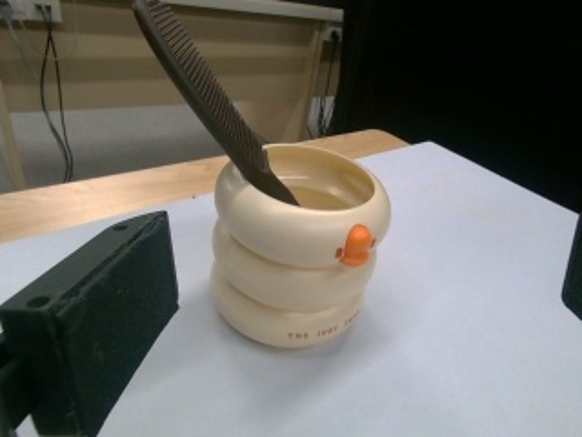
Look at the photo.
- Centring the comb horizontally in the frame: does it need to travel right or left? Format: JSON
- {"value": "right"}
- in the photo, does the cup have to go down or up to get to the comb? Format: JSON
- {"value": "up"}
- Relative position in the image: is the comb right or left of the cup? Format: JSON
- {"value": "left"}
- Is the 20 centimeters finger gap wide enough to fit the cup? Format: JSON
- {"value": true}
